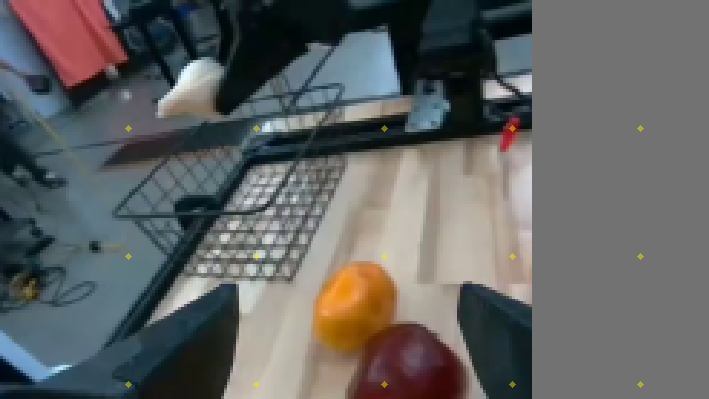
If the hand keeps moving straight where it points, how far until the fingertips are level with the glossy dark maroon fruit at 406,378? Approx. 0.120 meters.
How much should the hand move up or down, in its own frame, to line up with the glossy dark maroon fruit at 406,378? 0.128 meters down.
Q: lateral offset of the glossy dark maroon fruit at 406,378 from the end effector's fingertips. 0.051 meters right.
